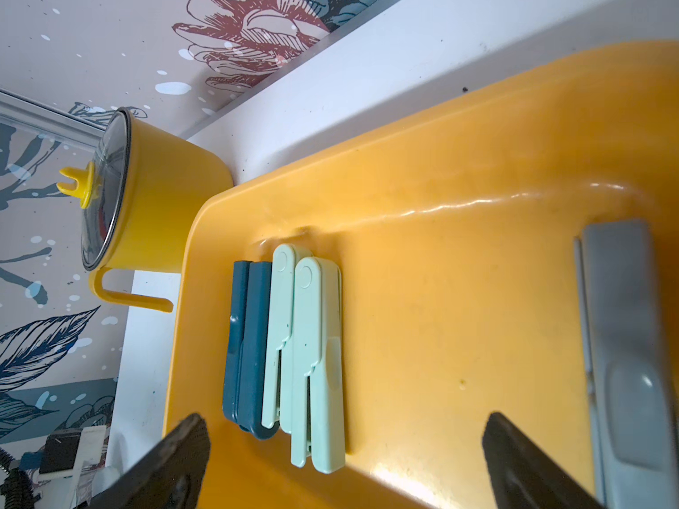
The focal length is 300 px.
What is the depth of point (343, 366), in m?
0.235
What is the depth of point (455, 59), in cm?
21.2
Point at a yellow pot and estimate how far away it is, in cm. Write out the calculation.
Position in the image: (149, 180)
Edge pixels: (92, 290), (168, 133)
Size in the image = sqrt((168 - 92)**2 + (290 - 133)**2) = 174 px
Real size ~ 18.1 cm
Distance from the camera = focal length * real size / size in the image = 300 * 18.1 / 174 = 31.2 cm
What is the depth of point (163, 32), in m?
0.373
